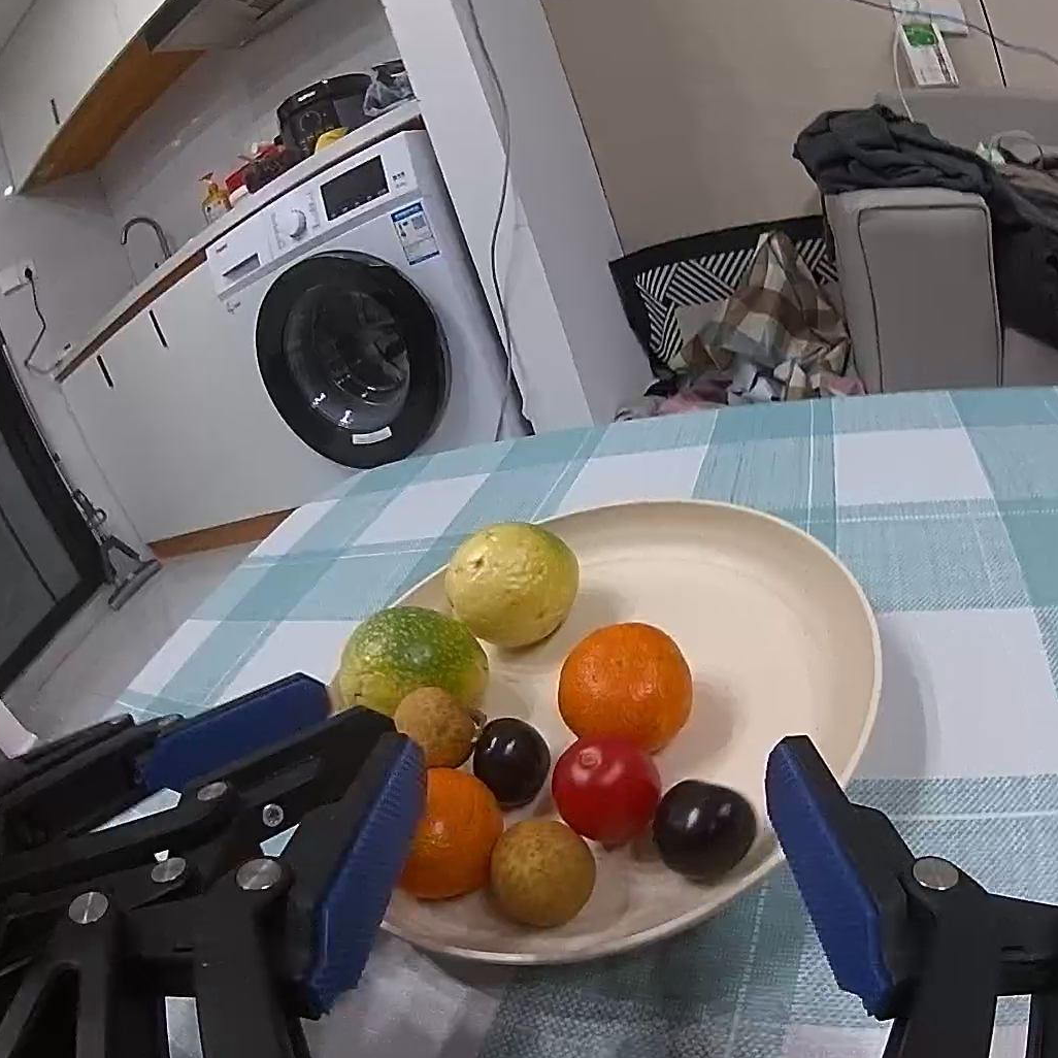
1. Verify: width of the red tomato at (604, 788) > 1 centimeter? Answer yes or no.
yes
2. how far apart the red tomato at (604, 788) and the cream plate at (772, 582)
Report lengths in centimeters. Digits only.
11.0
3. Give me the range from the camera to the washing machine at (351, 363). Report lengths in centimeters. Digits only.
133.2
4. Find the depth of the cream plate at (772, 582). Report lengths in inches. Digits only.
8.9
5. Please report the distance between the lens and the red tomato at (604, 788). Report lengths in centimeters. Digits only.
15.3
